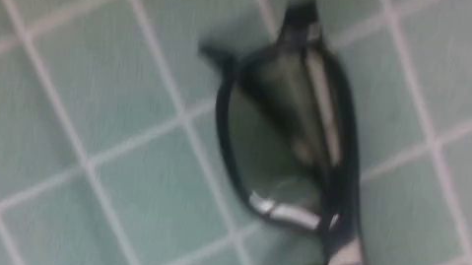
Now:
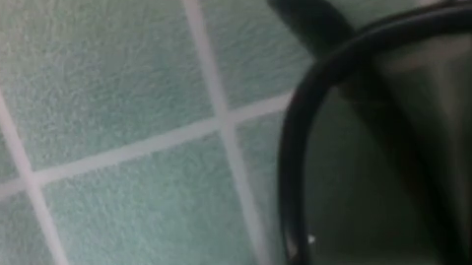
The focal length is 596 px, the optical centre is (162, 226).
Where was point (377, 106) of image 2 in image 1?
[259, 99]
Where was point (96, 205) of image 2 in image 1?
[123, 172]
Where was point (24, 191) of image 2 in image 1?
[83, 170]
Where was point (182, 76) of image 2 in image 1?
[159, 98]
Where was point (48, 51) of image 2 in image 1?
[90, 94]
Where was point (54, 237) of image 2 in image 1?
[102, 193]
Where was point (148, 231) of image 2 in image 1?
[152, 182]
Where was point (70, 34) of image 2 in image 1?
[100, 85]
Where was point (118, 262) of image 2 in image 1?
[139, 202]
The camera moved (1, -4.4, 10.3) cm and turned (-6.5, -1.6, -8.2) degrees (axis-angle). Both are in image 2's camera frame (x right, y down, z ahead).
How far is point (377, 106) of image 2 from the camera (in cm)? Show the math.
In image 1: (259, 99)
Lens distortion: small
Corrected for the turn = (259, 99) rotated by (6.5, 1.6, 8.2) degrees = (302, 43)
Parallax in x = 302 - 377 = -75 px
Pixels from centre = 302 - 162 = 140 px
Depth = (focal length × move right - pixels from centre × move ahead) / parallax = (596 × 1 - 140 × 10.3) / (-75) = (596 - 1442) / (-75) = -846 / (-75) = 11.3 cm
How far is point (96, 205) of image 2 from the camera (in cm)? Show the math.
In image 1: (123, 172)
Lens distortion: small
Corrected for the turn = (123, 172) rotated by (6.5, 1.6, 8.2) degrees = (152, 99)
Parallax in y = 99 - 205 = -106 px
Pixels from centre = 99 - 226 = -127 px
Depth = (focal length × move down - pixels from centre × move ahead) / parallax = (596 × (-4.4) - (-127) × 10.3) / (-106) = (-2622.4 - (-1308.1)) / (-106) = -1314.3 / (-106) = 12.4 cm
